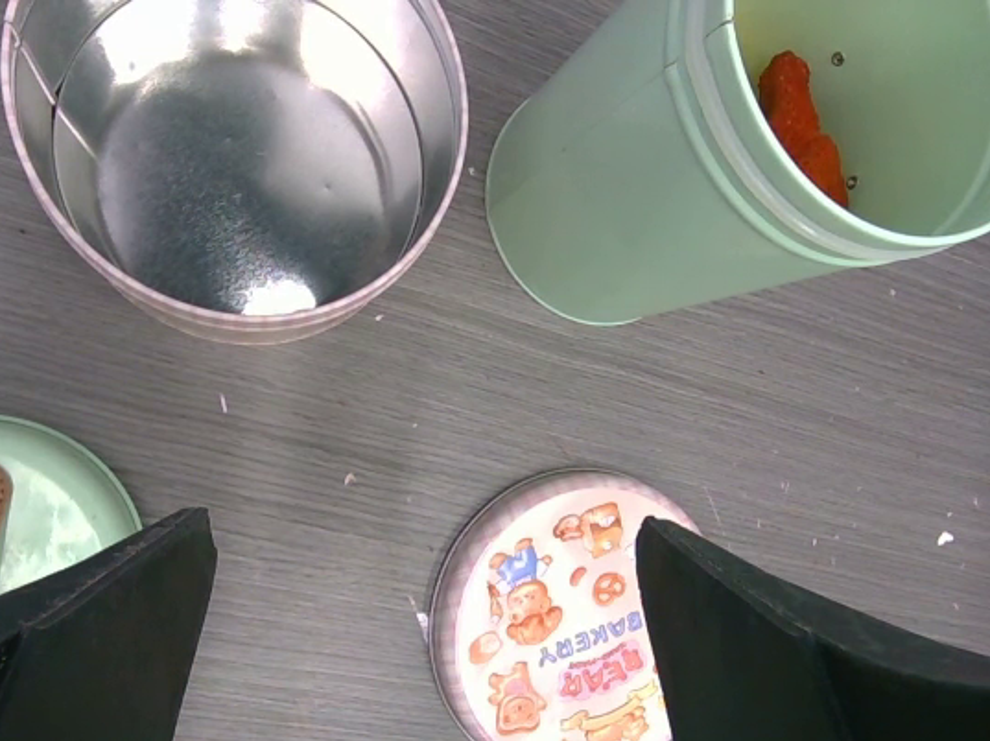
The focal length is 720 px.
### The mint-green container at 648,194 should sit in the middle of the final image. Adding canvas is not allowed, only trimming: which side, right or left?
left

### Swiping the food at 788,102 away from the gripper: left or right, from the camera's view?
right

